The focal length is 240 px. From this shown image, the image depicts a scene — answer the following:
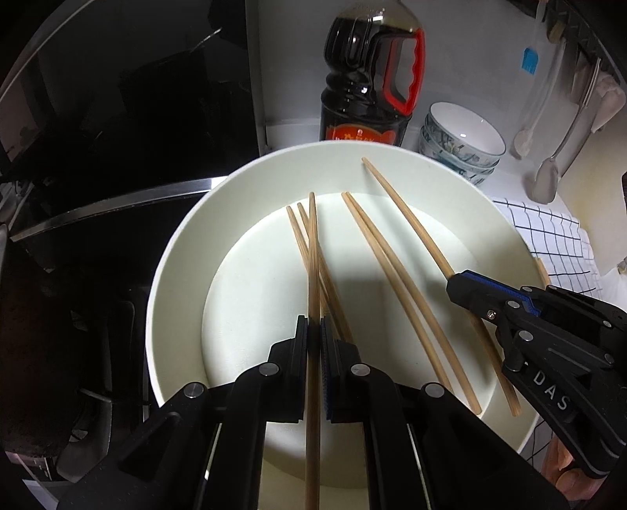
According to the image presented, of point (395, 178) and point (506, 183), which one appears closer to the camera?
point (395, 178)

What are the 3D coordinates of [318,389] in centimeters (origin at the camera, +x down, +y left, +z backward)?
(6.3, -0.2, -10.8)

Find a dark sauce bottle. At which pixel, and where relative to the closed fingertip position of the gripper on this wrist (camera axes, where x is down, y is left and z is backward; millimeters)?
(368, 79), offset (-199, -50, -35)

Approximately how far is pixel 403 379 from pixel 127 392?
0.723 feet

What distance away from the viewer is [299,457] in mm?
121

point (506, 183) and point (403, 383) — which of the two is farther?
point (506, 183)

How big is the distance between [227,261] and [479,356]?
230 millimetres

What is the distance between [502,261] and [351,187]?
166 millimetres

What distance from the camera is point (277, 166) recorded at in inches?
7.39

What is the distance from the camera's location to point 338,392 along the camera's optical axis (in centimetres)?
7.2

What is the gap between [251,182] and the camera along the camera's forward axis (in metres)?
0.181

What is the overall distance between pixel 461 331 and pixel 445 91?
0.324 metres

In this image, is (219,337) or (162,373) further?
(219,337)

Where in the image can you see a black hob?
[78, 275]

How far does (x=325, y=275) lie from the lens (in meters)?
0.189

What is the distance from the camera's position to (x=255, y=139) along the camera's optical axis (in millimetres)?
233

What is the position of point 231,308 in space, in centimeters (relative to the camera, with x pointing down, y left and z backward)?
(3.5, 6.2, -17.3)

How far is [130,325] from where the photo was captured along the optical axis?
0.580ft

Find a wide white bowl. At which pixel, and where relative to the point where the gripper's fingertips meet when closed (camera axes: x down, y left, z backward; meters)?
(187, 243), offset (-0.047, 0.085, -0.017)

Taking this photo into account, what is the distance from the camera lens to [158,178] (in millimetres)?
253
